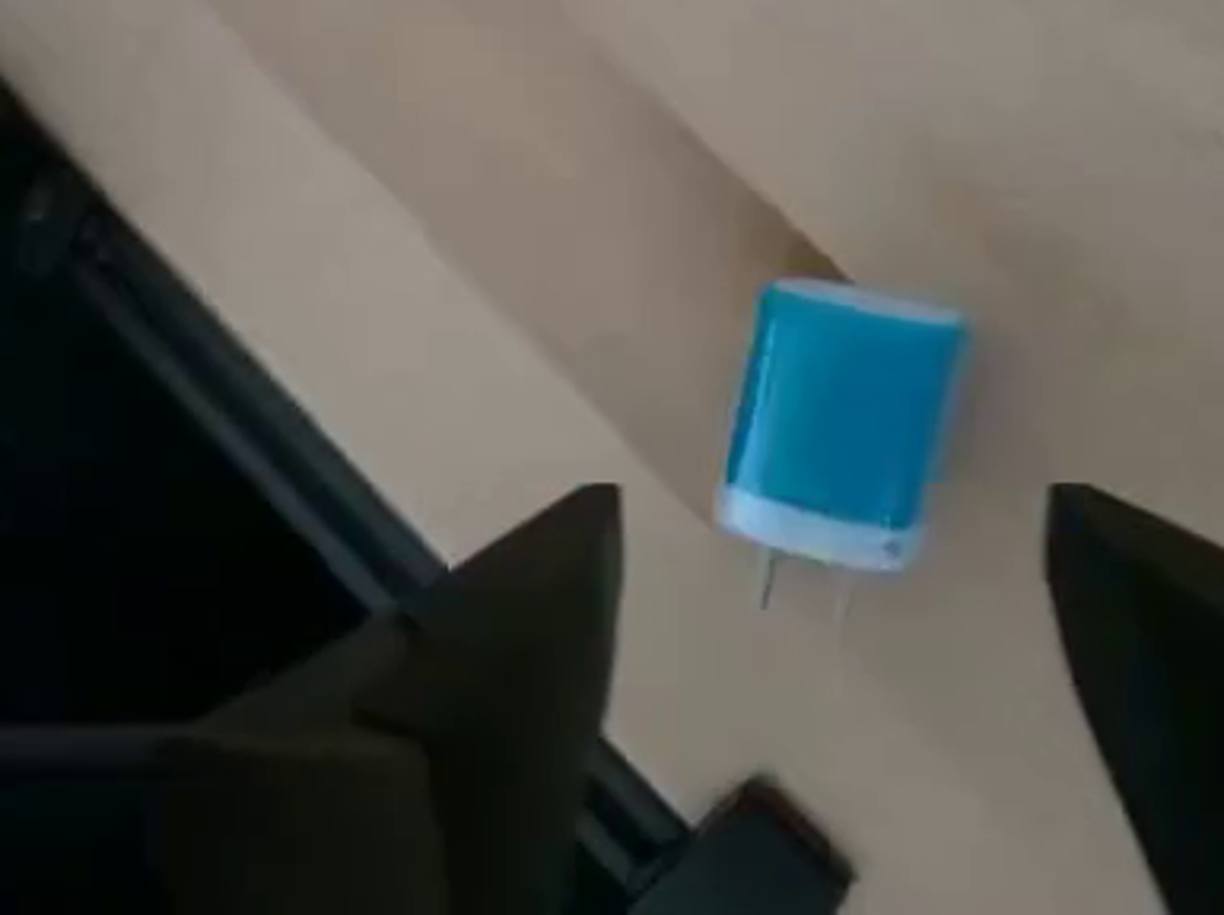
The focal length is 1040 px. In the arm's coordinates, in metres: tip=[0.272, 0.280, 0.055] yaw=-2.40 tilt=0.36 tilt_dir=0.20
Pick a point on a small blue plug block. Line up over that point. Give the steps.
Small blue plug block: pixel (840, 420)
Where the gripper would land: (886, 450)
Offset right in the image ≈ -0.007 m
Offset up in the image ≈ 0.003 m
Image right, in the arm's axes = (cos(yaw), sin(yaw)) = (cos(-2.40), sin(-2.40)) = (-0.737, -0.675)
Image up, in the arm's axes = (-sin(yaw), cos(yaw)) = (0.675, -0.737)
Move = offset right * image right + offset up * image up = -0.007 * (-0.737, -0.675) + 0.003 * (0.675, -0.737) = (0.007, 0.003) m
Goal = tip + move = (0.272, 0.280) + (0.007, 0.003) = (0.279, 0.283) m
Length of the move = sqrt(0.007^2 + 0.003^2) = 0.008 m
Lined up already (within 0.02 m)? 0.008 < 0.02, so yes
